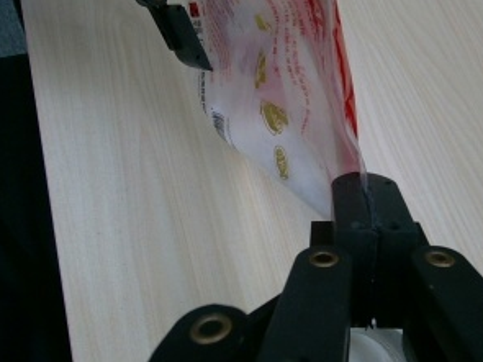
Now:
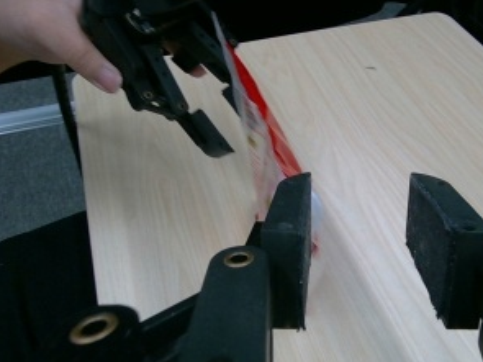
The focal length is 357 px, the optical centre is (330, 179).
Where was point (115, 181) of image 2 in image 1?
[64, 12]
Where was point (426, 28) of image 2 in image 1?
out of view
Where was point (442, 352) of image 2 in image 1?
hidden
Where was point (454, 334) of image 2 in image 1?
hidden
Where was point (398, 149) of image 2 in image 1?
[404, 37]
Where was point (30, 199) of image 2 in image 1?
out of view
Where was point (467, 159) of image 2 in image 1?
[475, 63]
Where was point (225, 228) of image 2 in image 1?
[196, 91]
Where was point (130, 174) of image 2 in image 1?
[83, 8]
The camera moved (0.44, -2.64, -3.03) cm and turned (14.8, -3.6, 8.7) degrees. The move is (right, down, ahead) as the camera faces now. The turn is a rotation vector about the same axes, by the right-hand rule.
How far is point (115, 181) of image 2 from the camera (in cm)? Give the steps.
In image 1: (64, 12)
Lens distortion: small
Corrected for the turn = (64, 12) rotated by (-14.8, 3.6, -8.7) degrees = (100, 153)
Parallax in y = 153 - 181 = -28 px
Pixels from centre = 153 - 179 = -26 px
Depth = (focal length × move down - pixels from centre × move ahead) / parallax = (357 × (-2.64) - (-26) × (-3.03)) / (-28) = (-942.48 - 78.78) / (-28) = -1021.26 / (-28) = 36.5 cm
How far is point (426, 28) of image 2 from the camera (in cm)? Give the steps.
In image 1: out of view, so can't triangulate
Depth by eye ≈ 59.6 cm
